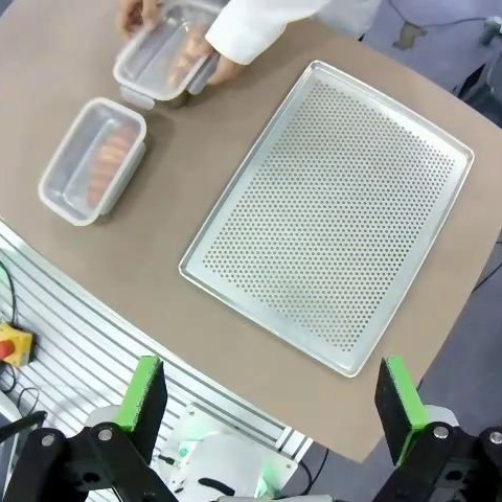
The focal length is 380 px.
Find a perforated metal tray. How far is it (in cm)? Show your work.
Pixel: (313, 245)
Opposite edges: (243, 161), (419, 269)
Apparent size = √((419 - 243)² + (269 - 161)²) = 206 px
Actual size ≈ 31.0 cm
Distance = focal length · actual size / apparent size = 380 · 31.0 / 206 = 57.2 cm
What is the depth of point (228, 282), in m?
0.55
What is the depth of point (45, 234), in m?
0.58
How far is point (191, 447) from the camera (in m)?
0.64
